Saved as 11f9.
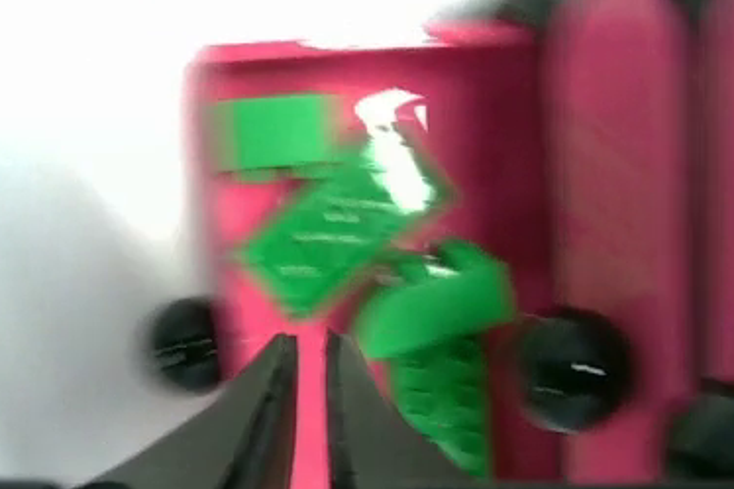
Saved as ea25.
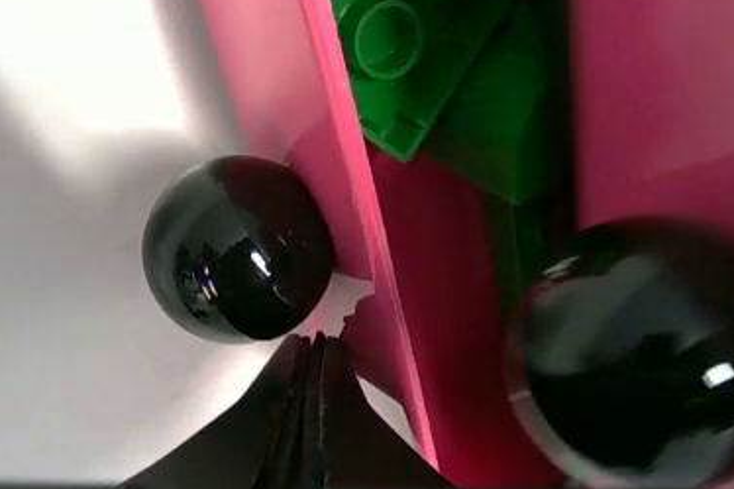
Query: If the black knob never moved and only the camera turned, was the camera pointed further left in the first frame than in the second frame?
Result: yes
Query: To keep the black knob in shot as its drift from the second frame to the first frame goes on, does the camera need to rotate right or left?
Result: right
